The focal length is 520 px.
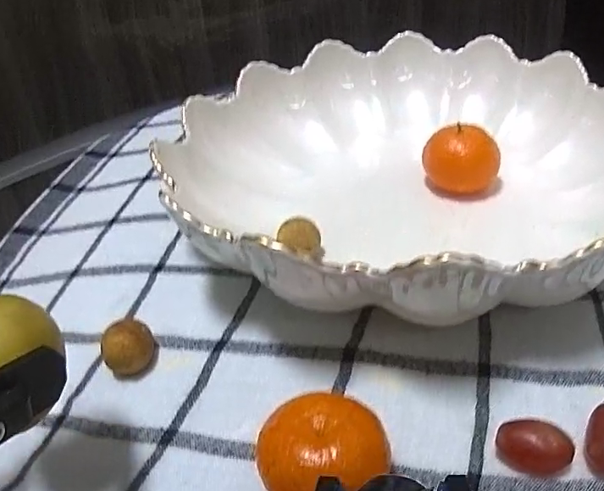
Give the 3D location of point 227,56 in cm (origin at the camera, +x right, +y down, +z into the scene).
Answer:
(-10.7, -26.0, 67.9)

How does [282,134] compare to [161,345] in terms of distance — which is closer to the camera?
[161,345]

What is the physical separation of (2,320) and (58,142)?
617mm

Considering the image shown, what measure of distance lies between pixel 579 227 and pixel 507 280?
4.70 inches

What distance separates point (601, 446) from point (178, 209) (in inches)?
7.44

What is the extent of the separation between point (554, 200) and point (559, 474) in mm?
180

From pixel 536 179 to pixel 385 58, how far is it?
6.00 inches

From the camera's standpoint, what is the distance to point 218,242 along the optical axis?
21.4 cm

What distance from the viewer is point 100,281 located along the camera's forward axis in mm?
299

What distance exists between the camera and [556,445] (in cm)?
15.5

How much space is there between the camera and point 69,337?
10.40 inches

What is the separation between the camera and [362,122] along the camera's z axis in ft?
1.237

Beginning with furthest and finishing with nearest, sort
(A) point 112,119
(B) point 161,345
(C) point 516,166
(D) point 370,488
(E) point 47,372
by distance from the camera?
1. (A) point 112,119
2. (C) point 516,166
3. (B) point 161,345
4. (E) point 47,372
5. (D) point 370,488

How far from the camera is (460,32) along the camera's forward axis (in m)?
0.718

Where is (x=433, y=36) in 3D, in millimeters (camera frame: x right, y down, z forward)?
(179, -318, 717)

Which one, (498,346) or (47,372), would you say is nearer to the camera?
(47,372)

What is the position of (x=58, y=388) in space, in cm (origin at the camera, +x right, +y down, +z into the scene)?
(-7.8, 4.0, 14.7)

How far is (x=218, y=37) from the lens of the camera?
66.0 cm

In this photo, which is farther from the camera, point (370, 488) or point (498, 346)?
point (498, 346)

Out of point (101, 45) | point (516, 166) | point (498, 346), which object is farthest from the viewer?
point (101, 45)

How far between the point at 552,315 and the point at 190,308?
0.592 ft

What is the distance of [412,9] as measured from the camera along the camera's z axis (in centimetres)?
68.7

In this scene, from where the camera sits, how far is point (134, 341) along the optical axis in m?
0.230
